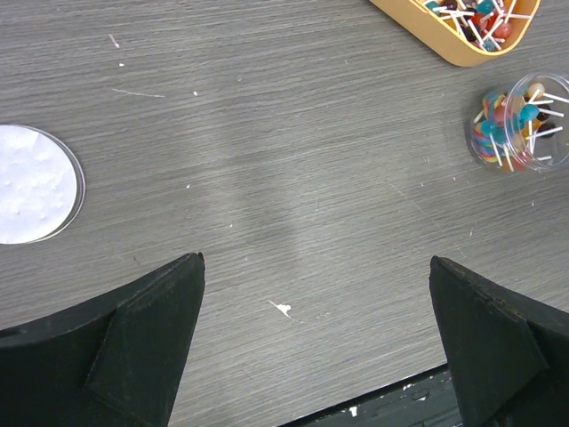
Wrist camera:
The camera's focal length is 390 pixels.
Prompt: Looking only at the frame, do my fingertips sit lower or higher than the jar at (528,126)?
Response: Lower.

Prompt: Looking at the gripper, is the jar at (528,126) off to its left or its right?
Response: Right.

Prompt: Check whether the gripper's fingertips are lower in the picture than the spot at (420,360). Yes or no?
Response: No.

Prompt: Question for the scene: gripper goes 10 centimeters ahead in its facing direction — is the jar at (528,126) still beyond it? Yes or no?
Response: yes

